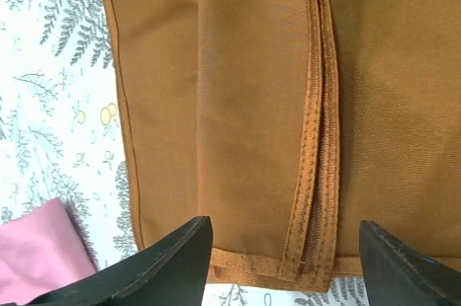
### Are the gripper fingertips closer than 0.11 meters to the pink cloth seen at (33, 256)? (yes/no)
no

